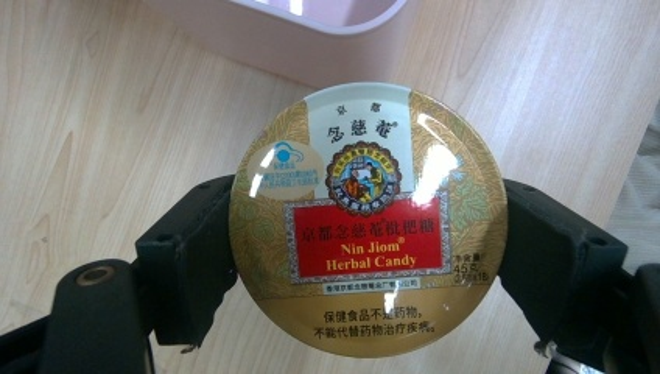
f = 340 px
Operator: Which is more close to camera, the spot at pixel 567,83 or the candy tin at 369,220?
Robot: the candy tin at 369,220
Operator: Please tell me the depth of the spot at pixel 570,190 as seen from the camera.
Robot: ~22.8 centimeters
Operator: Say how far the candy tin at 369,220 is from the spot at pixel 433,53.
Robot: ~19.5 centimeters
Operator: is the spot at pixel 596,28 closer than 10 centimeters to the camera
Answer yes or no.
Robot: no
